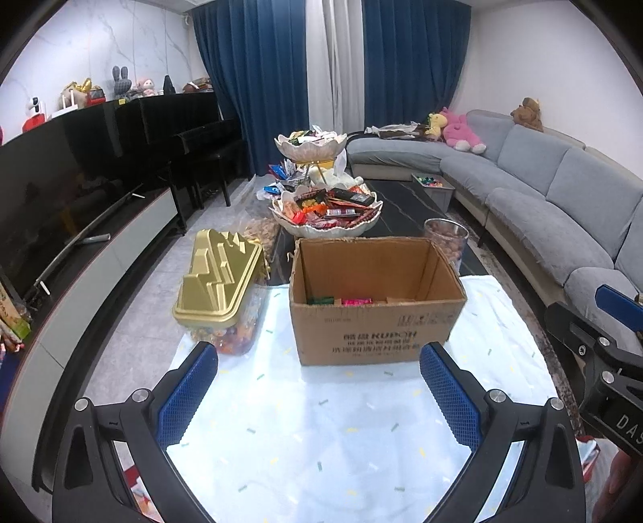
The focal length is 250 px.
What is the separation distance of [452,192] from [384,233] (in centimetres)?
123.4

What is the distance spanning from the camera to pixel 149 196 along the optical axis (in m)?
1.298

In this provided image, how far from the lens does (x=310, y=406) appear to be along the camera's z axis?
32.9 cm

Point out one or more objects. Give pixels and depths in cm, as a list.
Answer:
- cloth-covered worktop (342,422): 30.6 cm

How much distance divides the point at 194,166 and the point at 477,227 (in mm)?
2205

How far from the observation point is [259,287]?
1.537 feet

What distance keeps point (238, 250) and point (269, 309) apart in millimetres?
136

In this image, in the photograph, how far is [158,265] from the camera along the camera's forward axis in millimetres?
1360

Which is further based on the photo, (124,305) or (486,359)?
(124,305)

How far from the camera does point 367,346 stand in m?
0.337

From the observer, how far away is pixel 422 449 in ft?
0.844

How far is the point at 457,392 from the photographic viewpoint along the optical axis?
7.1cm

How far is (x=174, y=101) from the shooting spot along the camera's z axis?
1.371 meters

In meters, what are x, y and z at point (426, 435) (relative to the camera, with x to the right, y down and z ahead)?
(0.153, 0.231, 0.273)

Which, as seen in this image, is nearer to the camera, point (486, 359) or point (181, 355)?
point (486, 359)

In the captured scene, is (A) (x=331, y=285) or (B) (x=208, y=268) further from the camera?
(A) (x=331, y=285)

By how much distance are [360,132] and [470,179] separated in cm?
123.3

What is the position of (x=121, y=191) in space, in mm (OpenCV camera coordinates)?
(-1322, -548, 1201)
